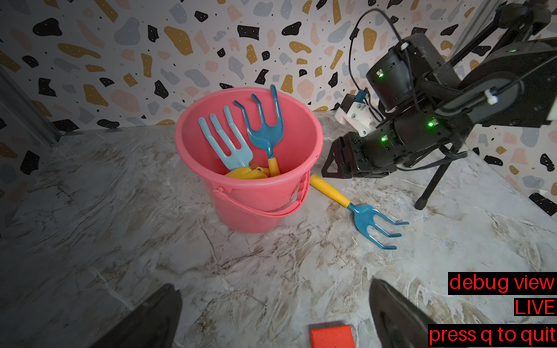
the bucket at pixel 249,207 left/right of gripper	left
